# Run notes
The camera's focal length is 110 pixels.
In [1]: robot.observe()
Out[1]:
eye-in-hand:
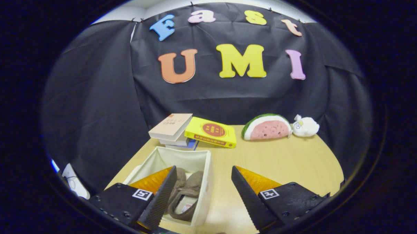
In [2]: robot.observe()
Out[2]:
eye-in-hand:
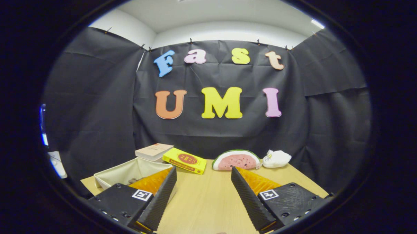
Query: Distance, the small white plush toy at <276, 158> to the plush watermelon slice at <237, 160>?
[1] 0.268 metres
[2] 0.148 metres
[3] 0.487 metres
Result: [1] 0.268 metres
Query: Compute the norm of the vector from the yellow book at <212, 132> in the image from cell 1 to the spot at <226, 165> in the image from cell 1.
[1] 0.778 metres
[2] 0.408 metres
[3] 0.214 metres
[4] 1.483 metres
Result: [3] 0.214 metres
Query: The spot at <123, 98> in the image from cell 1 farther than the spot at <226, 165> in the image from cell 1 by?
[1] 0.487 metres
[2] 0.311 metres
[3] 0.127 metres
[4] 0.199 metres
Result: [2] 0.311 metres
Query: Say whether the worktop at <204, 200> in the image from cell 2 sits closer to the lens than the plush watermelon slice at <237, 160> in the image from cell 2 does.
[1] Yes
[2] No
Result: [1] Yes
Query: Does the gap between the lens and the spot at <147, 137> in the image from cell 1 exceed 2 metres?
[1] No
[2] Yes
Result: [1] No
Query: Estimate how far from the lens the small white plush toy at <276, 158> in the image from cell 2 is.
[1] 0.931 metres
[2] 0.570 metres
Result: [2] 0.570 metres
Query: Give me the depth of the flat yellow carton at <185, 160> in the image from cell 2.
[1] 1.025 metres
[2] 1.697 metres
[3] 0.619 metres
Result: [3] 0.619 metres
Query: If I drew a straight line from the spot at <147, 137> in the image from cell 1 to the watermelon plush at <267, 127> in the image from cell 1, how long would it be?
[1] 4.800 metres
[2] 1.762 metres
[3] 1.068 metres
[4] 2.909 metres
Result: [3] 1.068 metres
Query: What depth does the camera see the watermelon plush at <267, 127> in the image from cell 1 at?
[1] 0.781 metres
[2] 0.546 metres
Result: [2] 0.546 metres
